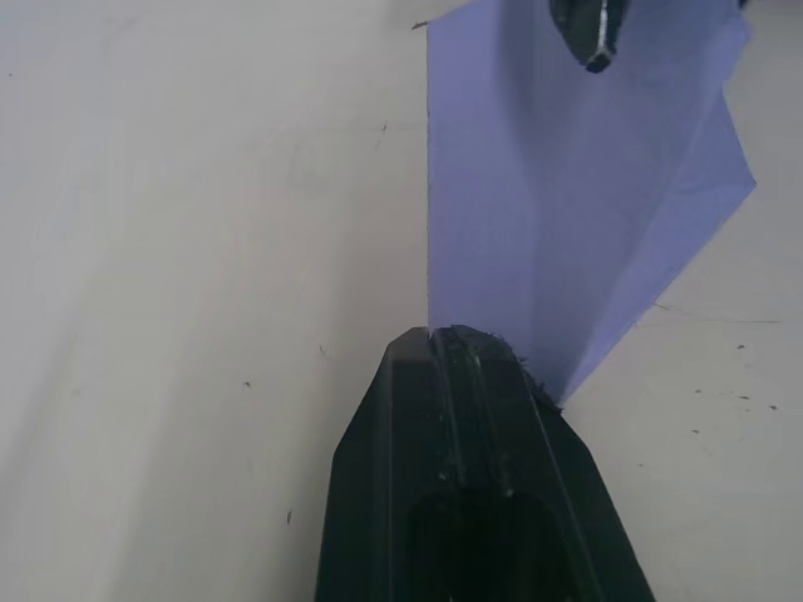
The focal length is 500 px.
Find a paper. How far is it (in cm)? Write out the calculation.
Position in the image: (531, 207)
Opposite edges: (429, 200), (742, 200)
Size in the image = 742 - 429 = 313 px
Physical size: about 6.4 cm
Depth = focal length * physical size / size in the image = 500 * 6.4 / 313 = 10.2 cm
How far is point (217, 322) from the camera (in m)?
0.11
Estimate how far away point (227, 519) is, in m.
0.09
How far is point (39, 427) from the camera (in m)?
0.11
